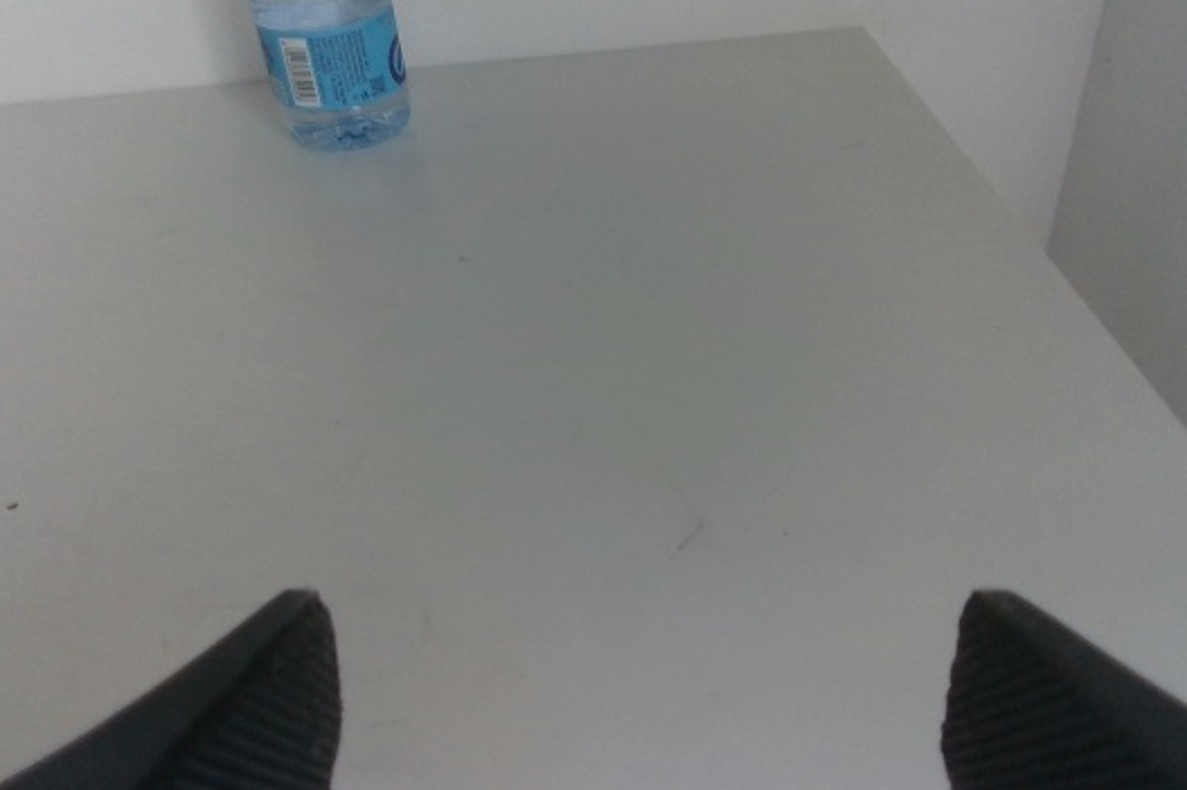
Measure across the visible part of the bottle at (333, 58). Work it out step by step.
Actual span ~ 6.6 cm
Edges: (268, 72), (400, 45)
Span in the image = sqrt((400 - 268)**2 + (72 - 45)**2) = 135 px
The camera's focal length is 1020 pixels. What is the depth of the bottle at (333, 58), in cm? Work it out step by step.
Depth = focal length * actual span / span in the image = 1020 * 6.6 / 135 = 49.9 cm
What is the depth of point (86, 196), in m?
0.493
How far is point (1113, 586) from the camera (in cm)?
27.2
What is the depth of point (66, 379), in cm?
37.8
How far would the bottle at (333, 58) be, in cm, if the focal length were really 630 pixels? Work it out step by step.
Depth = focal length * actual span / span in the image = 630 * 6.6 / 135 = 30.8 cm
